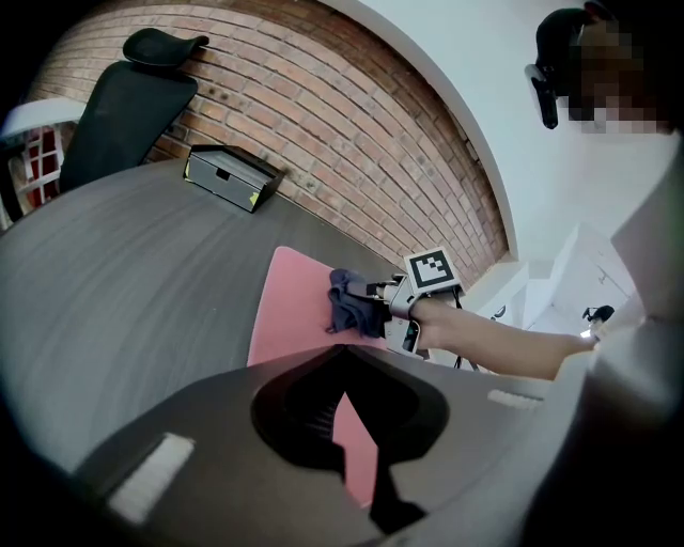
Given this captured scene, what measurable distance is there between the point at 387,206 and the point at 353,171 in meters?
0.209

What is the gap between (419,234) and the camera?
76.6cm

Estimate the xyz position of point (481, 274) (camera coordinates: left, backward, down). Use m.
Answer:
(-1.132, -1.096, 0.038)

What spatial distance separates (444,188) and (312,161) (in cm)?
58.9

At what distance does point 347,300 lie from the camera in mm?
286

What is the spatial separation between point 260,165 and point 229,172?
0.562 feet

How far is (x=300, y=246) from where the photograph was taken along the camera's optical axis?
0.377m

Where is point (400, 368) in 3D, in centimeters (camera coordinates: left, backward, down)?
(-2.8, -7.0, 4.9)

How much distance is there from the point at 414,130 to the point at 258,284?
0.724 meters

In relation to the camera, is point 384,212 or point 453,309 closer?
point 453,309

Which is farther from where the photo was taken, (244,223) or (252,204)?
(252,204)

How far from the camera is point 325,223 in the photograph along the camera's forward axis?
62.1 cm

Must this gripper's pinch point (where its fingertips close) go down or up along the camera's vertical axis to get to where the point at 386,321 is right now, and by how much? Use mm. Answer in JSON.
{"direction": "down", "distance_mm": 34}

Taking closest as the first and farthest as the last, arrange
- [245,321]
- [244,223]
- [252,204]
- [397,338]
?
[245,321] < [397,338] < [244,223] < [252,204]

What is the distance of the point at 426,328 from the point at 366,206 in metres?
0.555

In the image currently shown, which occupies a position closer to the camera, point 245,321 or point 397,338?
point 245,321

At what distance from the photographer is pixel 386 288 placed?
0.818 feet

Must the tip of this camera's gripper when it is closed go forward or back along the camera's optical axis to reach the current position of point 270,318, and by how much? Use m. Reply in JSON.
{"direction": "forward", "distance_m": 0.081}

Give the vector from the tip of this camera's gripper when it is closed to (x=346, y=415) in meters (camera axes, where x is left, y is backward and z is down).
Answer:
(0.005, -0.043, 0.119)

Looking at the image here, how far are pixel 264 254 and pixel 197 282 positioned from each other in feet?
0.426

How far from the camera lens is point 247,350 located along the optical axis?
144 mm

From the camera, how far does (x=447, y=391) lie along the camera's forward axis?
0.158 ft

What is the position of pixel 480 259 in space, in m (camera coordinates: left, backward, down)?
(-1.000, -0.978, -0.076)

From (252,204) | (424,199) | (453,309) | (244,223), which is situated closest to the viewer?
(453,309)

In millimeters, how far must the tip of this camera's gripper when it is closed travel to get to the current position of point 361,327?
155

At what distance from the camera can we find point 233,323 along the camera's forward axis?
6.12 inches

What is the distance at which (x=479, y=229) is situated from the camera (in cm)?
80.9
